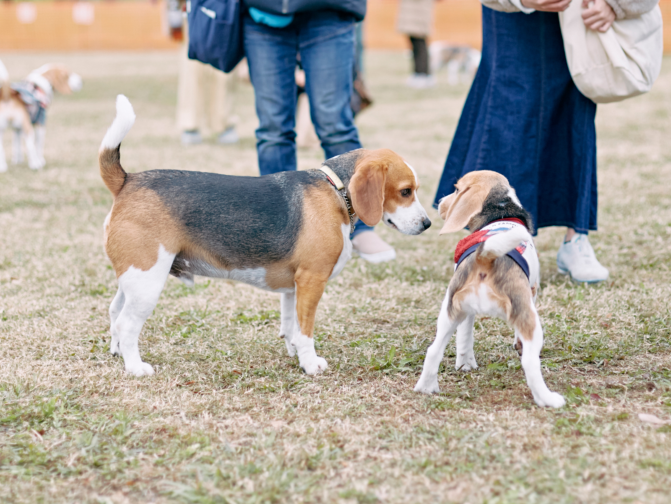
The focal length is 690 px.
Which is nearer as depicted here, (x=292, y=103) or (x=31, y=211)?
(x=292, y=103)

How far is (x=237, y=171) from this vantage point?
24.2 ft

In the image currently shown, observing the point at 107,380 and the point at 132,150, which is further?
the point at 132,150

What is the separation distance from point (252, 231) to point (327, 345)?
0.75 meters

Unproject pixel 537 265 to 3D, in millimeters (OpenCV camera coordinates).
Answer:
(847, 56, 2887)

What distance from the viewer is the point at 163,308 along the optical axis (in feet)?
13.0

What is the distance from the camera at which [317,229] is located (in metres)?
3.02

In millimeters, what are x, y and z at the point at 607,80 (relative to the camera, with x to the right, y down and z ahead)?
(1440, -911, 3641)

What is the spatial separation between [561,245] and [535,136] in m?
0.79

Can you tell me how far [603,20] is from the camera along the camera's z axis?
355 cm

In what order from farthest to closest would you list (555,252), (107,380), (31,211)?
(31,211) > (555,252) > (107,380)

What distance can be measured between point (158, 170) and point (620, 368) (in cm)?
223

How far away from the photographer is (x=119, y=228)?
289 centimetres

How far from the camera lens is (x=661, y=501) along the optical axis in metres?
1.97

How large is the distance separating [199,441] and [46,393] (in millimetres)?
829

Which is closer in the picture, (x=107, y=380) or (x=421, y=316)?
(x=107, y=380)

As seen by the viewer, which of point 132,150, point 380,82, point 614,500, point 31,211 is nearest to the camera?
point 614,500

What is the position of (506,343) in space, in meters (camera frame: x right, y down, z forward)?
(0.84, 0.45, 3.36)

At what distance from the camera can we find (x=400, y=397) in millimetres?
2776

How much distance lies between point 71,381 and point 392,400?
139cm

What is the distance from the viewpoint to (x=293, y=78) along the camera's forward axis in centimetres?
414

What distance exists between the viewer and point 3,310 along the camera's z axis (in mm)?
3827

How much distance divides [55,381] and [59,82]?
23.1 ft
